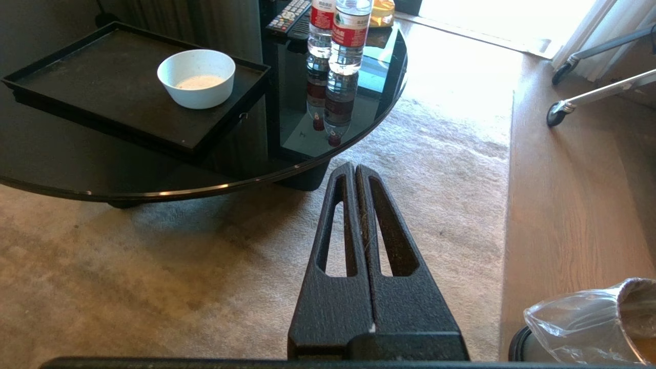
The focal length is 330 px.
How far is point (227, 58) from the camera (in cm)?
56.2
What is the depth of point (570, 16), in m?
1.574
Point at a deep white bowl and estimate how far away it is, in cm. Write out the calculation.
Location: (201, 62)
Opposite edges: (159, 79), (233, 79)
Size in pixels = 233 - 159 = 74 px
True size ≈ 11.9 cm
Depth = focal length · true size / size in pixels = 330 · 11.9 / 74 = 53.1 cm
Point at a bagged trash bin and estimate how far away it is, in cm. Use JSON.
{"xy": [593, 324], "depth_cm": 53.0}
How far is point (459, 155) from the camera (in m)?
1.173
